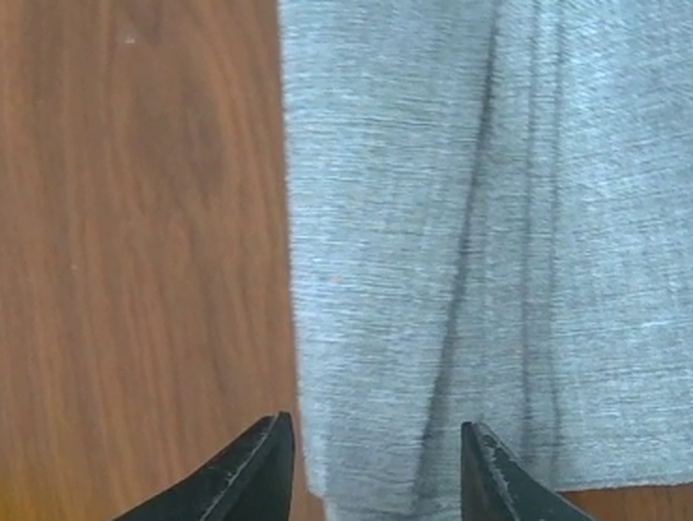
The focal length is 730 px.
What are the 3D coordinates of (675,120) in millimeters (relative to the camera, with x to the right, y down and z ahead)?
(77, -33, 166)

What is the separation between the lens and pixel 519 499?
97 millimetres

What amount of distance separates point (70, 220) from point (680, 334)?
0.182 metres

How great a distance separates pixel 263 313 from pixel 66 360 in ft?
0.235

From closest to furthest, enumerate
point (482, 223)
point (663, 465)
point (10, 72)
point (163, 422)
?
point (663, 465) < point (482, 223) < point (163, 422) < point (10, 72)

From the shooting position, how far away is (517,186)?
181mm

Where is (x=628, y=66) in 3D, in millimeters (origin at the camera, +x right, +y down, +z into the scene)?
(67, -46, 171)

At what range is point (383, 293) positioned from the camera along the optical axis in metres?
0.184

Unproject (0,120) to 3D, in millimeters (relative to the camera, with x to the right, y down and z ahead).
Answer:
(-111, -44, 250)

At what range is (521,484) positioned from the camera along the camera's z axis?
0.340ft

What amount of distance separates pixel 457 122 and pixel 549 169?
0.084 ft

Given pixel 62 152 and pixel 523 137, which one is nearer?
pixel 523 137

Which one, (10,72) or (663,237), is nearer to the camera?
(663,237)

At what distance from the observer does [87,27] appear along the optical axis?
0.780ft

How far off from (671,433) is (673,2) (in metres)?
0.101

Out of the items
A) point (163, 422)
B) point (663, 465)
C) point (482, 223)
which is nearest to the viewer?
point (663, 465)

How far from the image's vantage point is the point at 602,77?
0.173 m

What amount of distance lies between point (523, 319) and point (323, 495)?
69 millimetres

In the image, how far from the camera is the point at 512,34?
0.182m

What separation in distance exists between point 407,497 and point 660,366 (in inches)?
2.77

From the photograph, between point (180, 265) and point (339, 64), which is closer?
point (339, 64)

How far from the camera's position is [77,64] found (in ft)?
0.783

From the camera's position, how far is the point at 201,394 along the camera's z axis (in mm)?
217
